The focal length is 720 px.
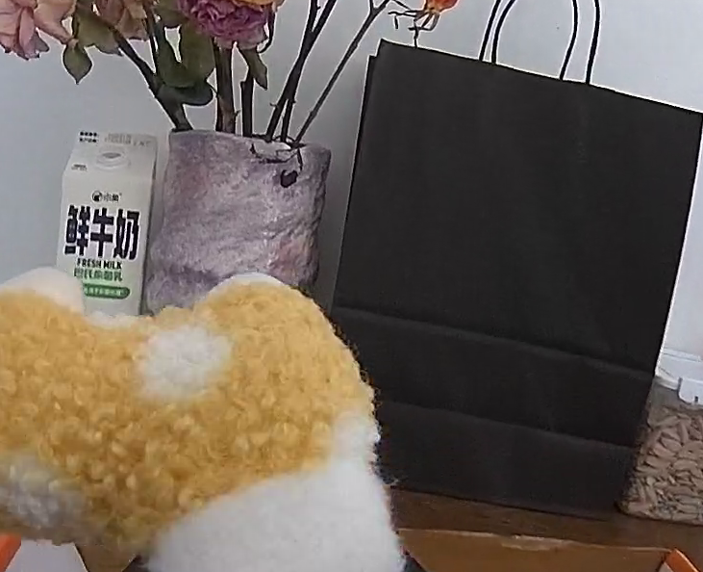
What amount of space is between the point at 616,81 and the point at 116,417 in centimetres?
58.3

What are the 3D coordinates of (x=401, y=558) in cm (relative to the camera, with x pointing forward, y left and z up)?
(13.0, -1.0, -5.1)

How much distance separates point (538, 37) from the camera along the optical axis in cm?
57.6

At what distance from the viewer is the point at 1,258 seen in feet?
2.122

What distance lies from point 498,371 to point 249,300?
408mm

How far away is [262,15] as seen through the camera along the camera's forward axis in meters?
0.424

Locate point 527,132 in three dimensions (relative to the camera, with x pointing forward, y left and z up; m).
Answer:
(0.514, -0.130, 0.115)

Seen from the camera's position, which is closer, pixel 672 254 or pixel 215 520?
pixel 215 520

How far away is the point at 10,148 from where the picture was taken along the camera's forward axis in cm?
63.0

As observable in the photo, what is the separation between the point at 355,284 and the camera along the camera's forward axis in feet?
1.721

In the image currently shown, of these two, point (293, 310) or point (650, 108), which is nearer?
point (293, 310)

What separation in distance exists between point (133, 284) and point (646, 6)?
1.677 ft

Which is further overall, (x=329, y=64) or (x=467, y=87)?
(x=329, y=64)

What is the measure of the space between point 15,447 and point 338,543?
64 millimetres

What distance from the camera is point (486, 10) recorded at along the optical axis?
0.581 meters

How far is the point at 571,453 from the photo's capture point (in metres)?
0.531

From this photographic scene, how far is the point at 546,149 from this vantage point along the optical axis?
20.21 inches
